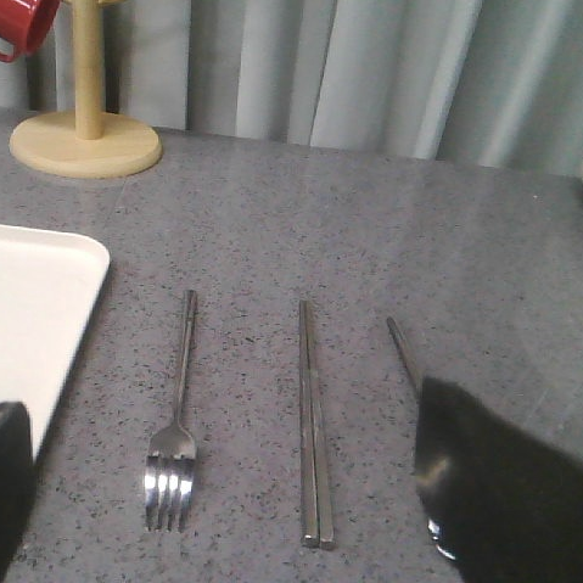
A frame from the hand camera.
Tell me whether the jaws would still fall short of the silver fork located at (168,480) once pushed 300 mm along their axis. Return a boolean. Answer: false
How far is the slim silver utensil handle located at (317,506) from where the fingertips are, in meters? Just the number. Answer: 0.196
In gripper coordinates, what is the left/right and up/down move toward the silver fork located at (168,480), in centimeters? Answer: left 2.8, down 12.6
